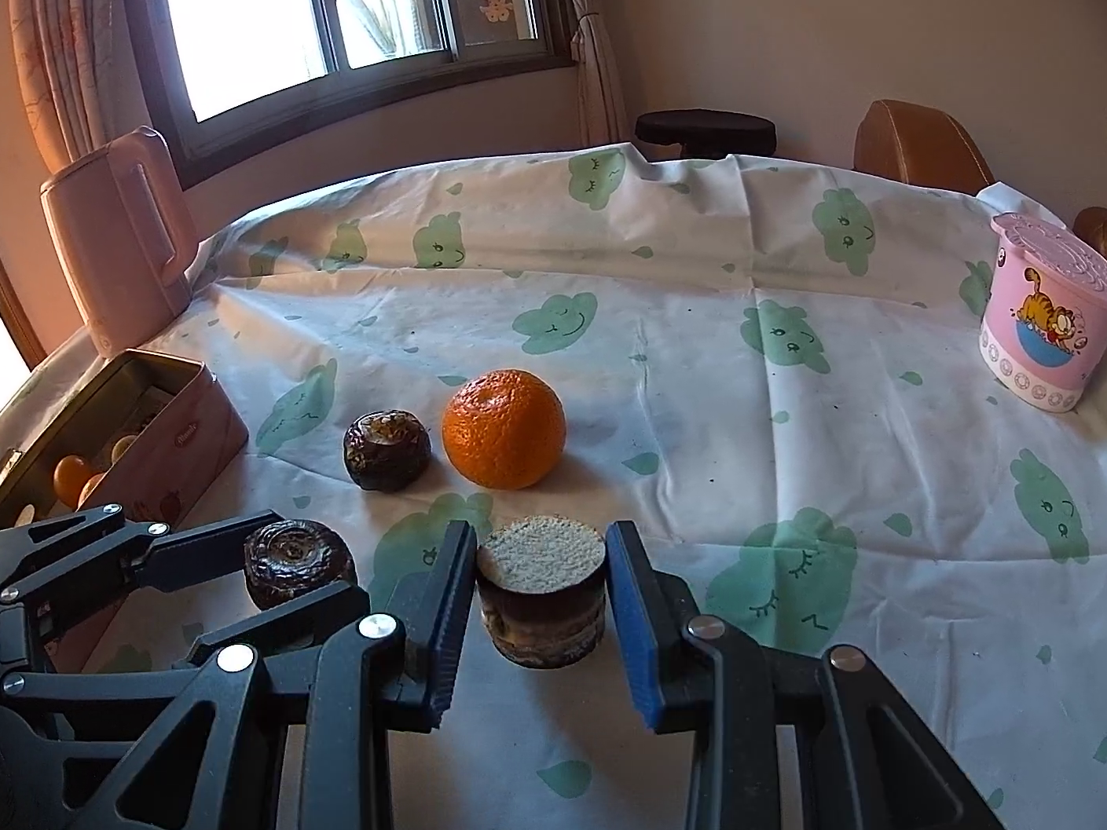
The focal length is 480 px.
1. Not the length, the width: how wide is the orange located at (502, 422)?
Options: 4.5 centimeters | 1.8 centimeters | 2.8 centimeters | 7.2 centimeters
4.5 centimeters
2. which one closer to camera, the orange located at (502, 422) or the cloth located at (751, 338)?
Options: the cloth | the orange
the orange
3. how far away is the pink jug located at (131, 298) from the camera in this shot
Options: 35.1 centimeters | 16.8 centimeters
35.1 centimeters
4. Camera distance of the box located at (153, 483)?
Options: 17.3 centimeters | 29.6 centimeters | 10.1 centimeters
17.3 centimeters
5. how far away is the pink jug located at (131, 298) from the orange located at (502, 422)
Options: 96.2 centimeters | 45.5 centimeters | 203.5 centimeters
45.5 centimeters
